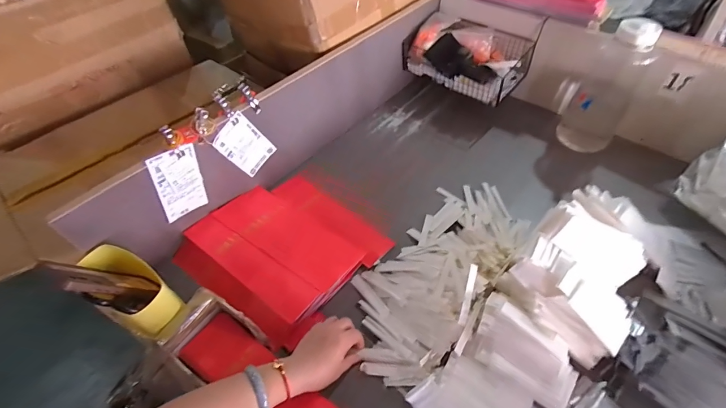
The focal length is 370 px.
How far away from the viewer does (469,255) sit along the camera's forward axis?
60.8cm

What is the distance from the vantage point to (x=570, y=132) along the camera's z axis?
84.9 centimetres

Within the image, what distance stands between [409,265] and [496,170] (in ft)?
1.084

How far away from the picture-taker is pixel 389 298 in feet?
2.003

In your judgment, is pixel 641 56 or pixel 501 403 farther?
pixel 641 56

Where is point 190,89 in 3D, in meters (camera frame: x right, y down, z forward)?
(-0.411, -0.273, 0.884)

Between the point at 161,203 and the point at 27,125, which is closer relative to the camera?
the point at 161,203

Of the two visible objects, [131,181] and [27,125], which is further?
[27,125]

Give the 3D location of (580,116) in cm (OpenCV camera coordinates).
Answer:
(47.1, -19.0, 80.3)

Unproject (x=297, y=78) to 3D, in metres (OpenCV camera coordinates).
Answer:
(-0.124, -0.237, 0.699)

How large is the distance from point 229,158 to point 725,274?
88.8 centimetres

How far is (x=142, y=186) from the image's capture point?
576 millimetres

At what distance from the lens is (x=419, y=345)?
555 millimetres

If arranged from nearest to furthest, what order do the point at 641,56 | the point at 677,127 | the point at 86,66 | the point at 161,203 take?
the point at 161,203 < the point at 641,56 < the point at 677,127 < the point at 86,66

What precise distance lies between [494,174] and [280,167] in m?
0.462

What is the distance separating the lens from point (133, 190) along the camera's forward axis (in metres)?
0.568

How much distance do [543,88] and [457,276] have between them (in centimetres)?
57.6

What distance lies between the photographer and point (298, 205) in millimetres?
727

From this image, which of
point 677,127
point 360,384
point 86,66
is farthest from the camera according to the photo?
point 86,66

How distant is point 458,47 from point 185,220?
68.8 cm

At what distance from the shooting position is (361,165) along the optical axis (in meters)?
0.826

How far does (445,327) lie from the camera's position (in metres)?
0.550

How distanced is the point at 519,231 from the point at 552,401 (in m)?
0.289
